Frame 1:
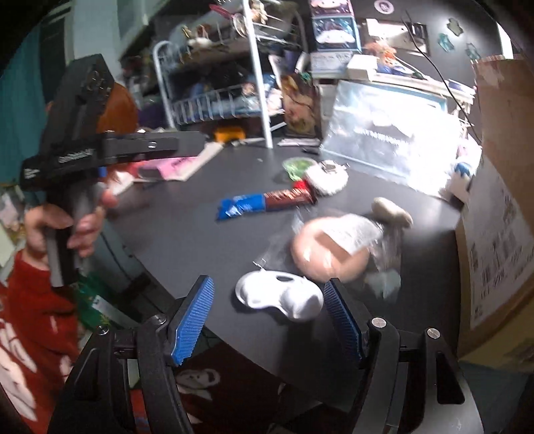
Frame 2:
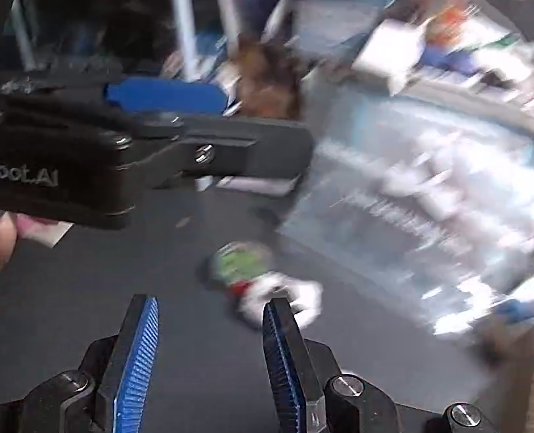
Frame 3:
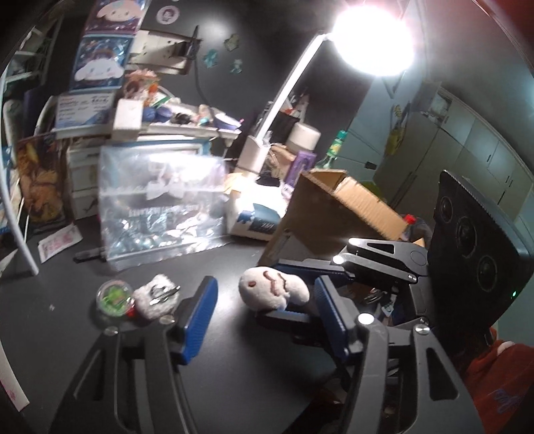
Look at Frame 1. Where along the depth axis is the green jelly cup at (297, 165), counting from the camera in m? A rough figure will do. 0.28 meters.
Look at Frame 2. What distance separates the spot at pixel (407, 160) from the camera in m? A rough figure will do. 0.35 meters.
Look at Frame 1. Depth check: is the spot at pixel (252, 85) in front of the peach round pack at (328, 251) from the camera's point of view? No.
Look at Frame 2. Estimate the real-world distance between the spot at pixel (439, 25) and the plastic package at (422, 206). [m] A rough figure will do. 0.18 meters.
